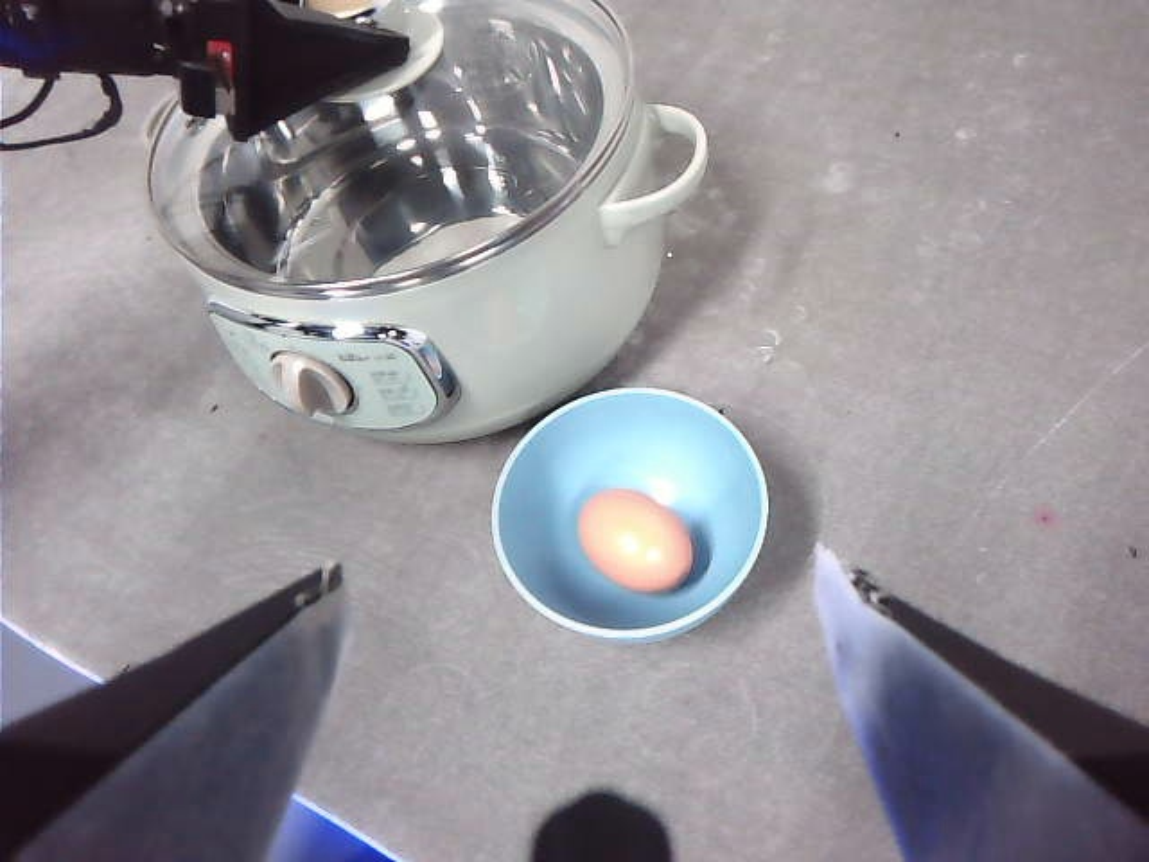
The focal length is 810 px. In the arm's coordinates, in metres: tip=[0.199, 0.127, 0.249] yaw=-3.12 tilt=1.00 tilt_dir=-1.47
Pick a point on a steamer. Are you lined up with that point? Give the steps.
Steamer: pixel (523, 343)
Going straight down, the gripper lands at: (656, 841)
Offset right in the image ≈ -0.048 m
Offset up in the image ≈ 0.194 m
Image right, in the arm's axes = (cos(yaw), sin(yaw)) = (cos(-3.12), sin(-3.12)) = (-1.000, -0.022)
Image up, in the arm's axes = (-sin(yaw), cos(yaw)) = (0.022, -1.000)
Move = offset right · image right + offset up · image up = -0.048 · (-1.000, -0.022) + 0.194 · (0.022, -1.000) = (0.052, -0.193) m
Goal = tip + move = (0.199, 0.127) + (0.052, -0.193) = (0.251, -0.066) m
Distance to move = √(0.052² + (-0.193)²) = 0.200 m
Lined up (within 0.02 m)? 0.200 ≥ 0.02, so no
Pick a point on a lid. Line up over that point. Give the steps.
Lid: pixel (523, 126)
Going straight down, the gripper lands at: (656, 841)
Offset right in the image ≈ -0.057 m
Offset up in the image ≈ 0.366 m
Image right, in the arm's axes = (cos(yaw), sin(yaw)) = (cos(-3.12), sin(-3.12)) = (-1.000, -0.022)
Image up, in the arm's axes = (-sin(yaw), cos(yaw)) = (0.022, -1.000)
Move = offset right · image right + offset up · image up = -0.057 · (-1.000, -0.022) + 0.366 · (0.022, -1.000) = (0.065, -0.365) m
Goal = tip + move = (0.199, 0.127) + (0.065, -0.365) = (0.264, -0.238) m
Distance to move = √(0.065² + (-0.365)²) = 0.371 m
Lined up to begin with (within 0.02 m)? 0.371 ≥ 0.02, so no
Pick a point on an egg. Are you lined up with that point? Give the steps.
Egg: pixel (632, 541)
Going straight down, the gripper lands at: (656, 841)
Offset right in the image ≈ -0.003 m
Offset up in the image ≈ 0.114 m
Image right, in the arm's axes = (cos(yaw), sin(yaw)) = (cos(-3.12), sin(-3.12)) = (-1.000, -0.022)
Image up, in the arm's axes = (-sin(yaw), cos(yaw)) = (0.022, -1.000)
Move = offset right · image right + offset up · image up = -0.003 · (-1.000, -0.022) + 0.114 · (0.022, -1.000) = (0.006, -0.114) m
Goal = tip + move = (0.199, 0.127) + (0.006, -0.114) = (0.205, 0.013) m
Distance to move = √(0.006² + (-0.114)²) = 0.114 m
Lined up (within 0.02 m)? 0.114 ≥ 0.02, so no
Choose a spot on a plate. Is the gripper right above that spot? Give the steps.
Plate: pixel (541, 541)
Going straight down, the gripper lands at: (656, 841)
Offset right in the image ≈ -0.046 m
Offset up in the image ≈ 0.122 m
Image right, in the arm's axes = (cos(yaw), sin(yaw)) = (cos(-3.12), sin(-3.12)) = (-1.000, -0.022)
Image up, in the arm's axes = (-sin(yaw), cos(yaw)) = (0.022, -1.000)
Move = offset right · image right + offset up · image up = -0.046 · (-1.000, -0.022) + 0.122 · (0.022, -1.000) = (0.049, -0.121) m
Goal = tip + move = (0.199, 0.127) + (0.049, -0.121) = (0.248, 0.006) m
Distance to move = √(0.049² + (-0.121)²) = 0.131 m
Lined up (within 0.02 m)? 0.131 ≥ 0.02, so no
